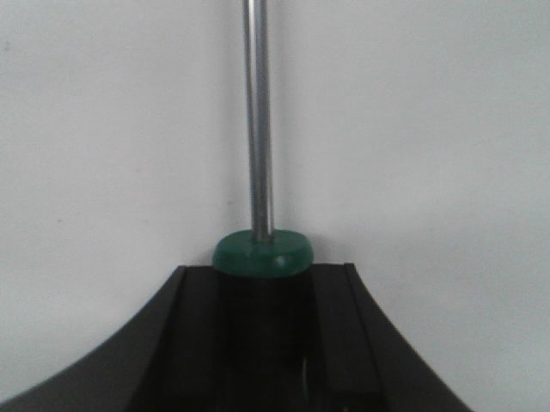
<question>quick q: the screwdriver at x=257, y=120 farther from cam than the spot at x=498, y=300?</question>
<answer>no</answer>
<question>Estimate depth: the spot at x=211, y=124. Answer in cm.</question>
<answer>About 12.1 cm from the camera.</answer>
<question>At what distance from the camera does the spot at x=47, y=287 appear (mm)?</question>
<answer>126 mm from the camera.</answer>
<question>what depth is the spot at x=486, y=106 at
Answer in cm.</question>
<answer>Maybe 12.4 cm.</answer>
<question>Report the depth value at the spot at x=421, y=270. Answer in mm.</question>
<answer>Looks like 132 mm.</answer>
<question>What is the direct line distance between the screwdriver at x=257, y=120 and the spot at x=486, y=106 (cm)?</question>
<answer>6.8 cm or so.</answer>
